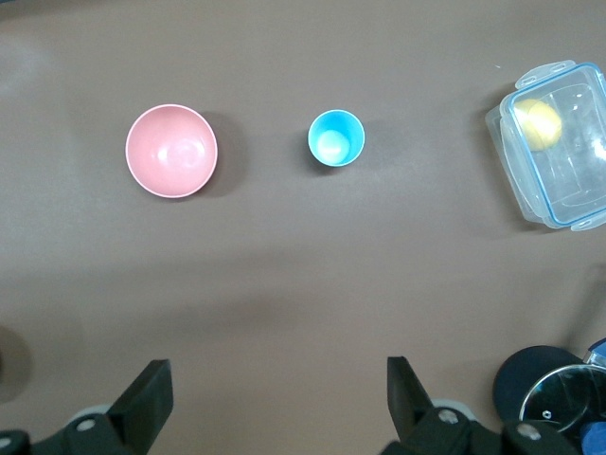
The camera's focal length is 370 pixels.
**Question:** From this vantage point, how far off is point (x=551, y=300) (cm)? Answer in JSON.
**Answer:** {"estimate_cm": 58.4}

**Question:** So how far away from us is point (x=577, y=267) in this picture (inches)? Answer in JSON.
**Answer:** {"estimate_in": 22.8}

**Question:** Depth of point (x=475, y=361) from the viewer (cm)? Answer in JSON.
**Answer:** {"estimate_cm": 59.3}

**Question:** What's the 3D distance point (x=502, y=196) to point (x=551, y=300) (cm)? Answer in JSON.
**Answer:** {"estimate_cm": 18.7}

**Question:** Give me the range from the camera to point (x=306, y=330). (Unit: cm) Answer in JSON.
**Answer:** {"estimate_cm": 59.6}

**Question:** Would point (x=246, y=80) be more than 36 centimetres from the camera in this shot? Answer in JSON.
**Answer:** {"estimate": true}

